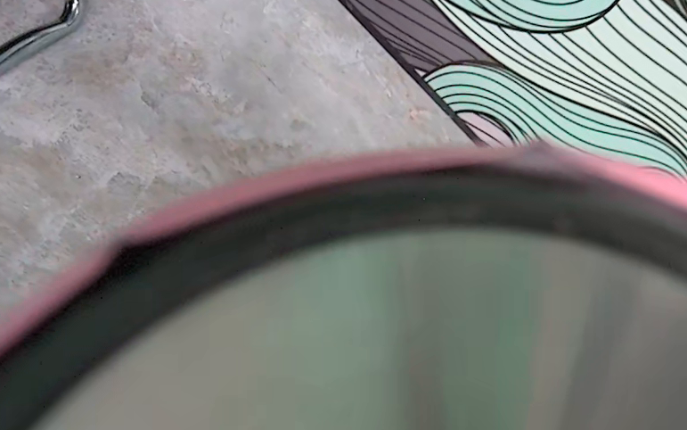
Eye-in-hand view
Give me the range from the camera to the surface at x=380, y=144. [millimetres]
Approximately 554 millimetres.
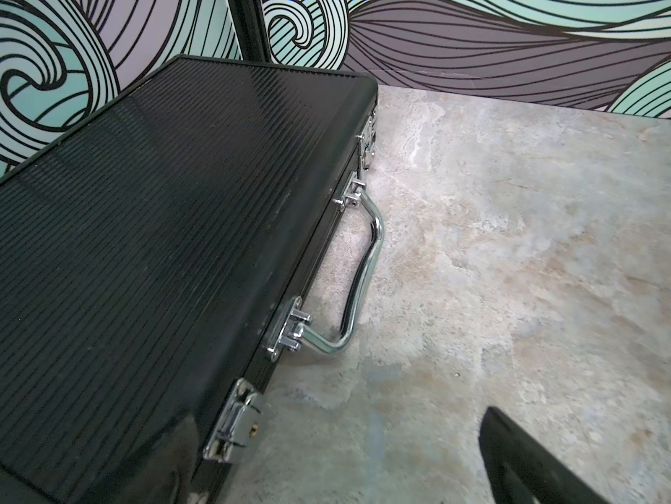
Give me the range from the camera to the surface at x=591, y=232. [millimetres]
Approximately 214 millimetres.
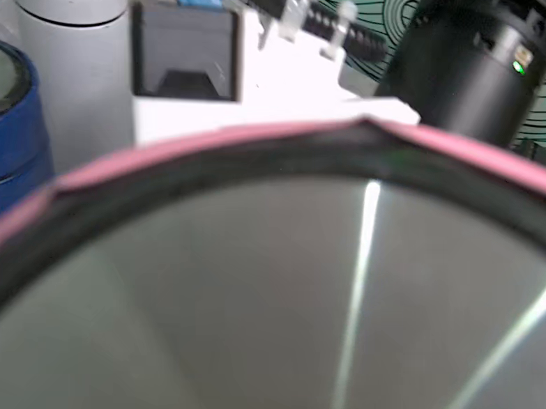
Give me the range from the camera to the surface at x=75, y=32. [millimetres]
Approximately 289 millimetres.
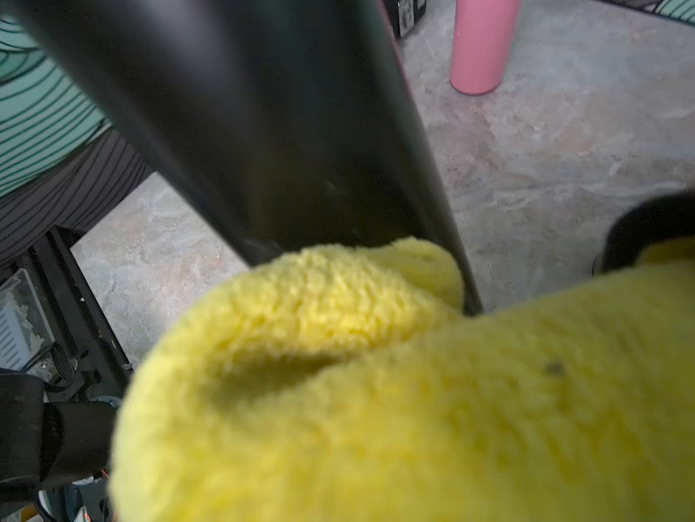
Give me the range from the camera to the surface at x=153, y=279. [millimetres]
Approximately 372 millimetres.
